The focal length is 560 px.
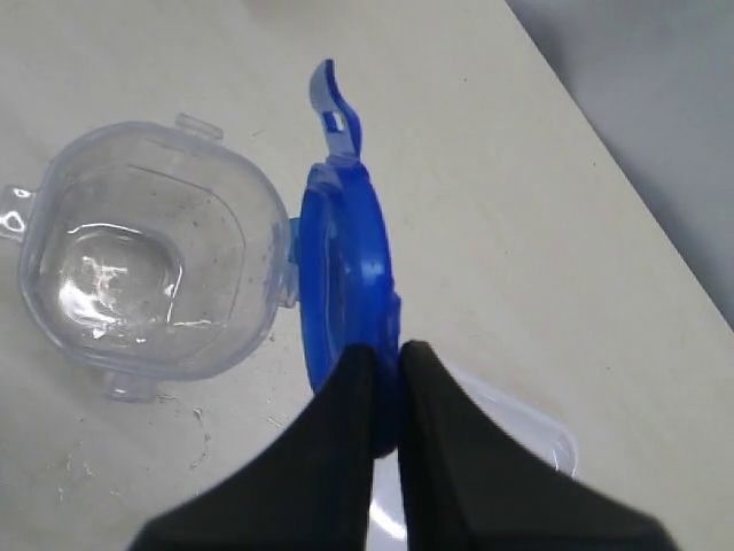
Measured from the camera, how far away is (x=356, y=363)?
10.4 cm

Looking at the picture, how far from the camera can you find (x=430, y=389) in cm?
9.3

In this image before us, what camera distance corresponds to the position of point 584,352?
0.521 meters

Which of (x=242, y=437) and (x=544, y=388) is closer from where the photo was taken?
(x=242, y=437)

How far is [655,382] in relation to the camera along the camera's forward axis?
0.570 metres

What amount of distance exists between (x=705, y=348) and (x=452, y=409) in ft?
2.132

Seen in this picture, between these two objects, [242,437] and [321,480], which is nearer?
[321,480]

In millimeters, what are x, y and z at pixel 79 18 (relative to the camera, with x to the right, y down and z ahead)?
(-167, -138, 333)

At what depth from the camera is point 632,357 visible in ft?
1.826

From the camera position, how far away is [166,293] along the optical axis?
0.339 meters

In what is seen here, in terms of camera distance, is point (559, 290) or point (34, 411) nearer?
point (34, 411)

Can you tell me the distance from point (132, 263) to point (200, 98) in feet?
0.376

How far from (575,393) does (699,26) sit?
0.317 metres

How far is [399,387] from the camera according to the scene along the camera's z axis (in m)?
0.105

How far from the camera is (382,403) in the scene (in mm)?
111

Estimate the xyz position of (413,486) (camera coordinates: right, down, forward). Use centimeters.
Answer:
(0.8, 3.7, 9.1)

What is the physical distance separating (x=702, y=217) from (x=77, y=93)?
1.841 feet
